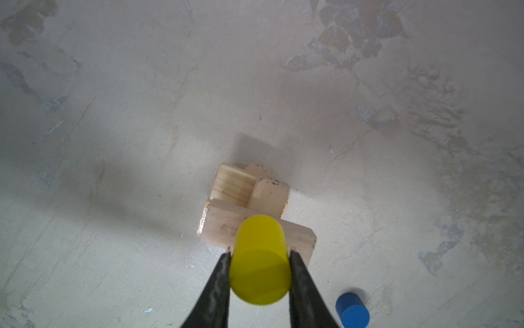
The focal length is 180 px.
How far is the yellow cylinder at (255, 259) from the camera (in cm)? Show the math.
Physical size ≈ 2.6 cm
Opposite edges: (231, 259), (288, 259)
Apparent size = 288 - 231 = 57 px
Depth = focal length · physical size / apparent size = 180 · 2.6 / 57 = 8.2 cm
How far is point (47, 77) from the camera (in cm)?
17.7
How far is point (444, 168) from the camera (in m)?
0.193
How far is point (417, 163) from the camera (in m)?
0.192
